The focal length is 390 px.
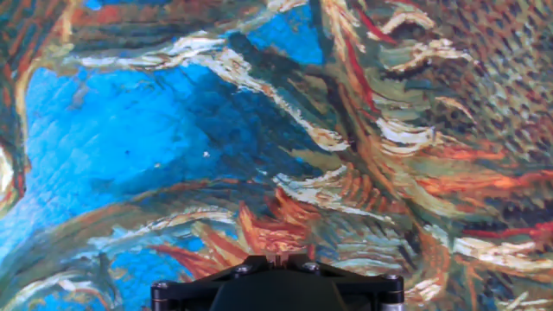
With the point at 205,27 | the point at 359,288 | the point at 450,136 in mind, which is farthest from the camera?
the point at 450,136

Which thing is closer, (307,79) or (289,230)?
(307,79)

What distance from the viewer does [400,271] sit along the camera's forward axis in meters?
0.30

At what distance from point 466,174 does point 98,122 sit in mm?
268

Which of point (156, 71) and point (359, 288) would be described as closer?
point (359, 288)

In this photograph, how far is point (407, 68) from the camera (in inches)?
10.79

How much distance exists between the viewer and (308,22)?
266 millimetres

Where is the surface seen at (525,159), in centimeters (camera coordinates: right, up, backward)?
(18.2, 0.1, -29.0)

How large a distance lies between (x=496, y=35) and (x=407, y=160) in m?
0.10

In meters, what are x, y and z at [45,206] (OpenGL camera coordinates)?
(-0.171, -0.033, -0.285)

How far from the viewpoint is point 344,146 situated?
0.931ft

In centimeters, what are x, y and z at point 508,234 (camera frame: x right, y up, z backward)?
(17.5, -5.6, -29.9)

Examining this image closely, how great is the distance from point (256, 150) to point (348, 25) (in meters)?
0.11

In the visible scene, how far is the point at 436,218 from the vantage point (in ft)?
0.97

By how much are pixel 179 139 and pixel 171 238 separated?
7.5 cm

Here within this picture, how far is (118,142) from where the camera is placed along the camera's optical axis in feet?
0.91

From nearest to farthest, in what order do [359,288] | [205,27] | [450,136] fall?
1. [359,288]
2. [205,27]
3. [450,136]

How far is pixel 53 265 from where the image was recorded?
294 millimetres

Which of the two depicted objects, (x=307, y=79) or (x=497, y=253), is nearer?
(x=307, y=79)

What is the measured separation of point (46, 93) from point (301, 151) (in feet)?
0.59

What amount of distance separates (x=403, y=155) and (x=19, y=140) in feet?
0.90

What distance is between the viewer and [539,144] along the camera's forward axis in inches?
11.36

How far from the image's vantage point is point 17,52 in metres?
0.26
